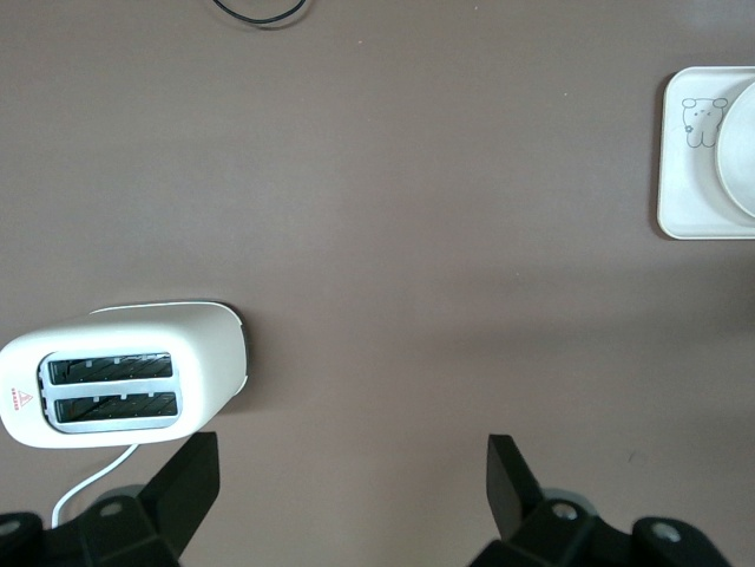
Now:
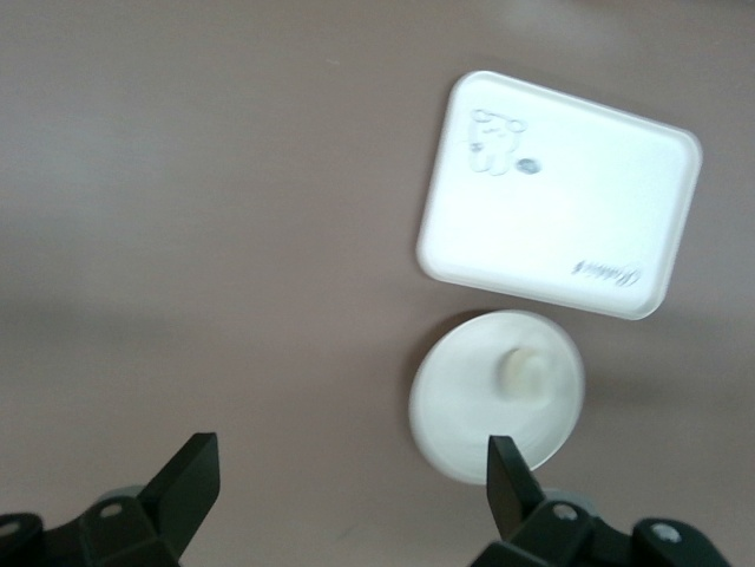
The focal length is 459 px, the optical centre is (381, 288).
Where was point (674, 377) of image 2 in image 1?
out of view
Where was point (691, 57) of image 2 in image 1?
out of view
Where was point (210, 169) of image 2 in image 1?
[495, 194]
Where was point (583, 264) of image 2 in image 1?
out of view
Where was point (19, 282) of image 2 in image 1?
[384, 300]
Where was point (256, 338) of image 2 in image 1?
[546, 310]
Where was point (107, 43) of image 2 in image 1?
[416, 124]
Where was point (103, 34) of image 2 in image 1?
[413, 120]
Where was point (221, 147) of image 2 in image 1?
[500, 176]
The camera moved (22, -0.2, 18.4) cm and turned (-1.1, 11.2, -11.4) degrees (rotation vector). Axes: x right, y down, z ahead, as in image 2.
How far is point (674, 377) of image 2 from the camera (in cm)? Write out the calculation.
Same point in image 1: out of view, so can't triangulate
Depth ≈ 57.7 cm
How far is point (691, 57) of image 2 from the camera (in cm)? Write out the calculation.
Same point in image 1: out of view, so can't triangulate
Depth ≈ 52.1 cm
